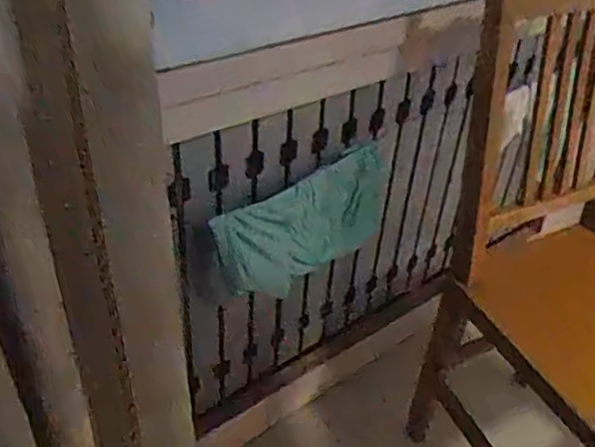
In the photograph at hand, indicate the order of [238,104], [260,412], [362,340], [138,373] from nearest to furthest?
[238,104] < [138,373] < [260,412] < [362,340]

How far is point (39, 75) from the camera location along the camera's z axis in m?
0.48

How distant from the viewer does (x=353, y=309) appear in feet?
4.05

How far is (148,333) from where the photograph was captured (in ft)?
3.10

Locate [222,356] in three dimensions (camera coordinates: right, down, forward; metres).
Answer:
(-0.129, 0.228, 1.053)

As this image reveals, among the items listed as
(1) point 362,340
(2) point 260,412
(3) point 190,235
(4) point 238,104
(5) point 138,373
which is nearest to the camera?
(4) point 238,104

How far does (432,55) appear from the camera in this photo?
3.223ft

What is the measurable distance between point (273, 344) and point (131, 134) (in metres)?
0.57

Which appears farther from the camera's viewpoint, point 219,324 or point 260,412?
point 260,412

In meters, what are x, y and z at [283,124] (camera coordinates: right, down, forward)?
(-0.020, -0.134, 0.835)

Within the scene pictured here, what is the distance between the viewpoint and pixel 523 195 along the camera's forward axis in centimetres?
92.9

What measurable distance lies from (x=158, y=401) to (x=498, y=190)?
628 millimetres

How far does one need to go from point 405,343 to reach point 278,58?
796 mm

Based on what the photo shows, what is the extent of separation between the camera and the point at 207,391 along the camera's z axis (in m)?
1.06

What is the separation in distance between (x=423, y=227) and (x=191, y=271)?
0.54 metres

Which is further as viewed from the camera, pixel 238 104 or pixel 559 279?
pixel 559 279

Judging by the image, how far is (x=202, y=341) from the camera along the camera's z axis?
1.01 m

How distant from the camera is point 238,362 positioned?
1085mm

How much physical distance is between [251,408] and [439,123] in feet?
2.05

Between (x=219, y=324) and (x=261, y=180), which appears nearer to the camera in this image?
(x=261, y=180)

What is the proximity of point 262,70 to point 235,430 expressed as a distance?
68.1 cm

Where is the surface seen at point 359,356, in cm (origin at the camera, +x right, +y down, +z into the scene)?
(13.0, 27.8, 128.8)

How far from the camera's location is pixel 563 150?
929mm
